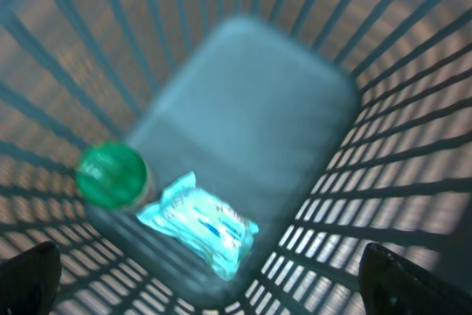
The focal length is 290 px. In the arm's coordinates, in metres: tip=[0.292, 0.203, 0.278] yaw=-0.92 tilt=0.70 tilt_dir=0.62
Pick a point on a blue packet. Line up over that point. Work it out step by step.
Blue packet: at (190, 215)
Going straight down, the gripper lands at: (200, 238)
Offset right in the image ~ -0.011 m
Offset up in the image ~ 0.025 m
Image right, in the arm's axes = (cos(yaw), sin(yaw)) = (cos(-0.92), sin(-0.92)) = (0.606, -0.796)
Image up, in the arm's axes = (-sin(yaw), cos(yaw)) = (0.796, 0.606)
Move = offset right * image right + offset up * image up = -0.011 * (0.606, -0.796) + 0.025 * (0.796, 0.606) = (0.013, 0.024) m
Target = tip + move = (0.292, 0.203) + (0.013, 0.024) = (0.305, 0.227) m
Distance to move = sqrt(0.013**2 + 0.024**2) = 0.027 m
Already lined up (within 0.02 m)? 0.027 >= 0.02, so no
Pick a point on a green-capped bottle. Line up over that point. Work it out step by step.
Green-capped bottle: at (114, 176)
Going straight down, the gripper lands at: (200, 238)
Offset right in the image ~ -0.084 m
Offset up in the image ~ 0.059 m
Image right, in the arm's axes = (cos(yaw), sin(yaw)) = (cos(-0.92), sin(-0.92)) = (0.606, -0.796)
Image up, in the arm's axes = (-sin(yaw), cos(yaw)) = (0.796, 0.606)
Move = offset right * image right + offset up * image up = -0.084 * (0.606, -0.796) + 0.059 * (0.796, 0.606) = (-0.004, 0.103) m
Target = tip + move = (0.292, 0.203) + (-0.004, 0.103) = (0.288, 0.306) m
Distance to move = sqrt((-0.004)**2 + 0.103**2) = 0.103 m
Already lined up (within 0.02 m)? 0.103 >= 0.02, so no
